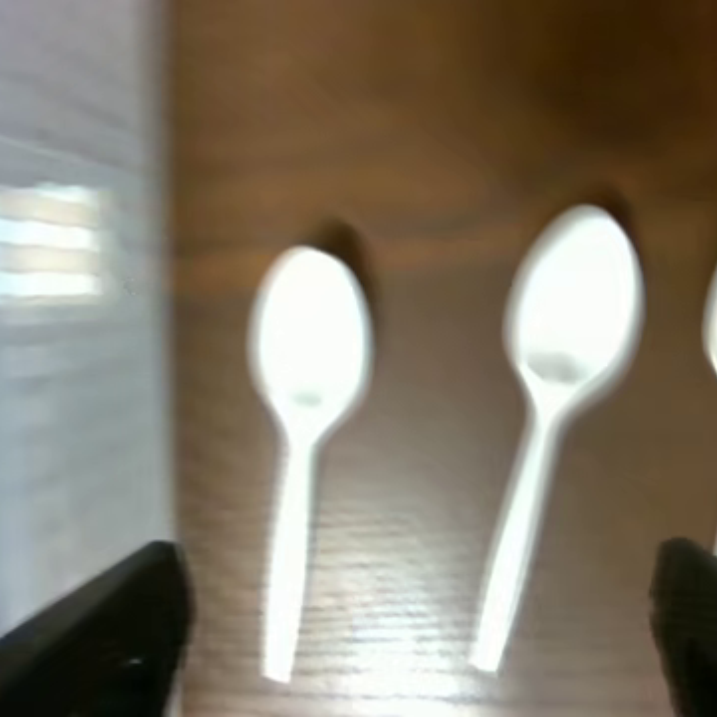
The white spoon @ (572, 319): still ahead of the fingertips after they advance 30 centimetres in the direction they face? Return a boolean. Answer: False
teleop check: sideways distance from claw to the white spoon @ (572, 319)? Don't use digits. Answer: Right: five centimetres
